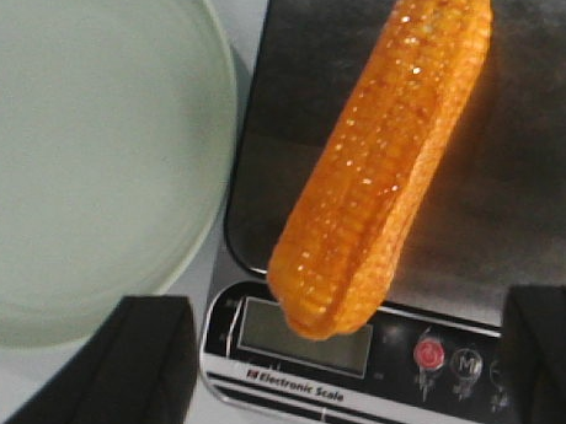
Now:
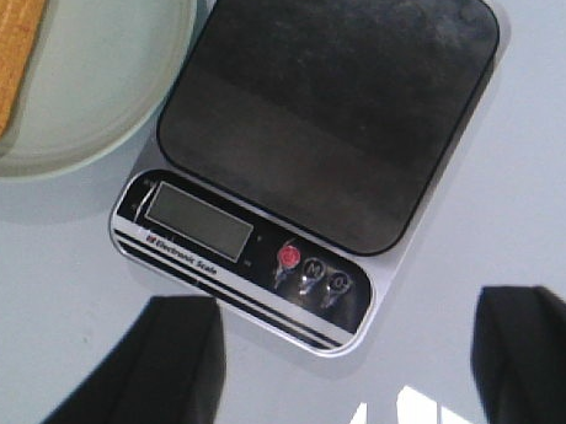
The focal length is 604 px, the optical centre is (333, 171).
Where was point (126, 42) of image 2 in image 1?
[166, 140]
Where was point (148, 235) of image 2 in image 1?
[248, 369]
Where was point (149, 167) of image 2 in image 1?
[228, 283]
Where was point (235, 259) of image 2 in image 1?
[362, 375]
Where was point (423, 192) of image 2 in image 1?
out of view
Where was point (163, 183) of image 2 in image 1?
[248, 299]
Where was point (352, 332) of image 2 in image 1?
out of view
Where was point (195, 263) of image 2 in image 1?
[313, 392]
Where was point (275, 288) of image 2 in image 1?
[423, 400]
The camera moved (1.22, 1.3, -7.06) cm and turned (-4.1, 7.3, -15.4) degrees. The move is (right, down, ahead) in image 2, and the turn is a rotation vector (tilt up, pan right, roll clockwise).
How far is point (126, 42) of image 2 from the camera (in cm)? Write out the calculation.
Same point in image 1: (166, 140)
Lens distortion: small
Corrected for the turn = (166, 140) rotated by (4.1, -7.3, 15.4) degrees = (100, 38)
Shift in x = 100 - 126 = -26 px
Pixels from centre = 100 - 333 = -233 px
Depth = (focal length · move right - pixels from centre · move ahead) / shift = (604 · 1.22 - (-233) · (-7.06)) / (-26) = (736.88 - 1644.98) / (-26) = -908.1 / (-26) = 34.9 cm
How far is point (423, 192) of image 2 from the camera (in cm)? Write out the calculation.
Same point in image 1: out of view, so can't triangulate
Depth by eye ≈ 29.8 cm
